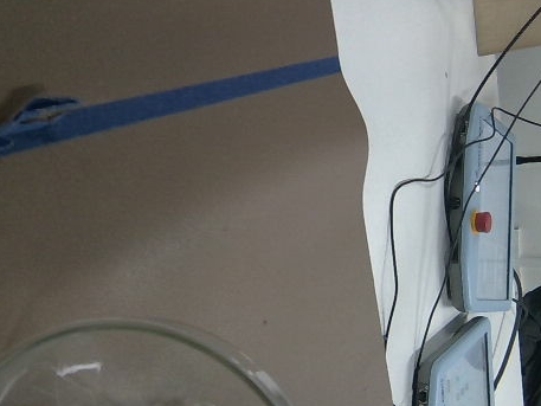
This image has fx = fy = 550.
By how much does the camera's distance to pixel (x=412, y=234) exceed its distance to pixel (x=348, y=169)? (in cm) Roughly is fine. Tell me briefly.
Around 32 centimeters, I think.
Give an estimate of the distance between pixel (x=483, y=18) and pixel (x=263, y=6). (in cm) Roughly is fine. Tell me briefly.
That's roughly 66 centimeters.
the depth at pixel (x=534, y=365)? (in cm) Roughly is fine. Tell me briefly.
Somewhere near 139 centimeters.
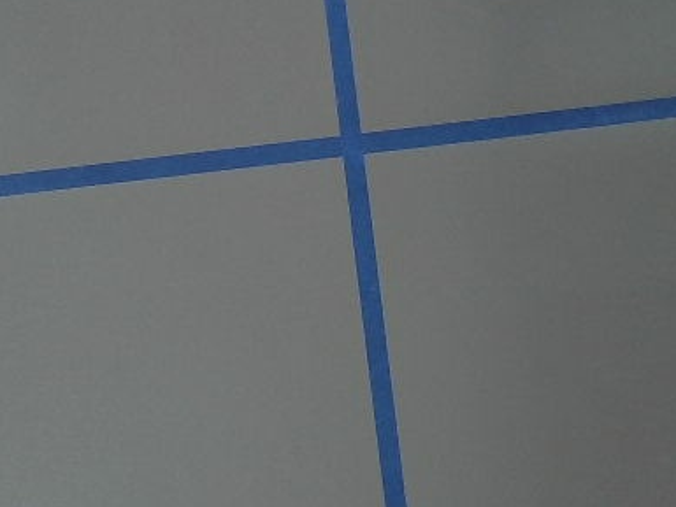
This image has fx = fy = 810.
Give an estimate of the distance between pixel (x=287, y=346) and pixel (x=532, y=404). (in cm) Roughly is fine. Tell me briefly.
That's roughly 12 centimeters.
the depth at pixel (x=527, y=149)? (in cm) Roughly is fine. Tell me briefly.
Somewhere near 39 centimeters.
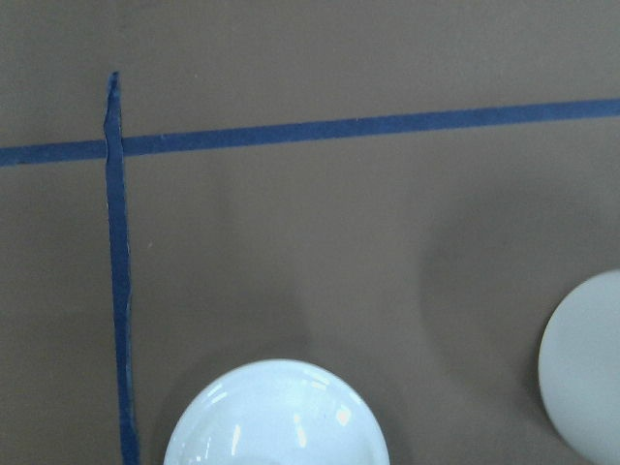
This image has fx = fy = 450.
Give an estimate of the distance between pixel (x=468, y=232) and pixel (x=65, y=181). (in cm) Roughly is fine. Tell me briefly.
That's roughly 21 centimeters.
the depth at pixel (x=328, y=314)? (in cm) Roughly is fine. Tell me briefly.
Somewhere near 23 centimeters.
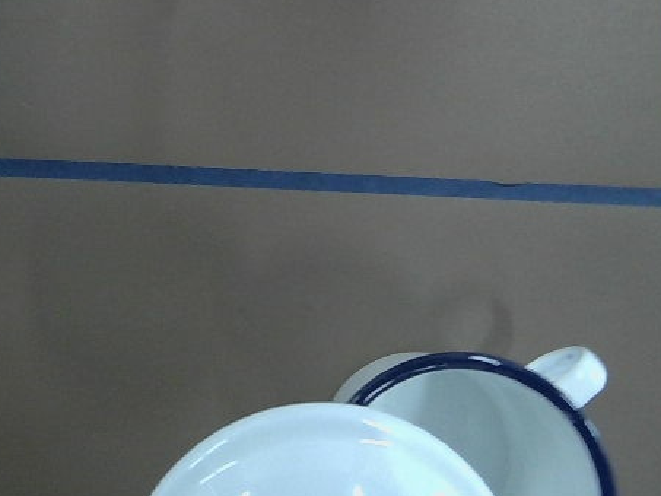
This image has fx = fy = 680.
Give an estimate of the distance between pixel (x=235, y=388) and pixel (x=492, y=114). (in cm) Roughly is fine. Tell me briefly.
That's roughly 20 centimeters.
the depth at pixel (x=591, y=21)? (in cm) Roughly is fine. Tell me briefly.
Somewhere near 37 centimeters.
